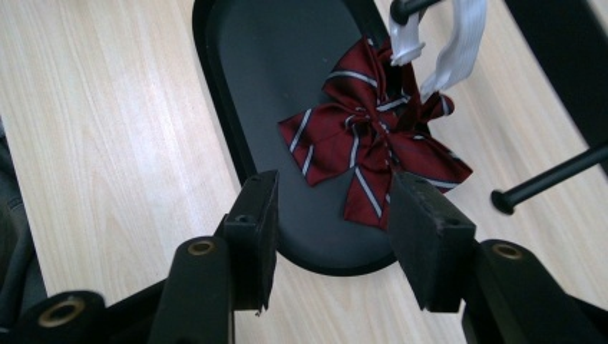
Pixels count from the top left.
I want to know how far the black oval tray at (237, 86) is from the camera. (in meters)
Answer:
About 0.284 m from the camera.
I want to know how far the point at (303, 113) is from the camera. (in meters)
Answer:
About 0.273 m from the camera.
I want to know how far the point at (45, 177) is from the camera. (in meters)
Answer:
About 0.280 m from the camera.
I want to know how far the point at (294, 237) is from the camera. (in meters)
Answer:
About 0.267 m from the camera.
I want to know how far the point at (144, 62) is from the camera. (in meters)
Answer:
About 0.292 m from the camera.
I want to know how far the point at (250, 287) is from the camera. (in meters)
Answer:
About 0.074 m from the camera.
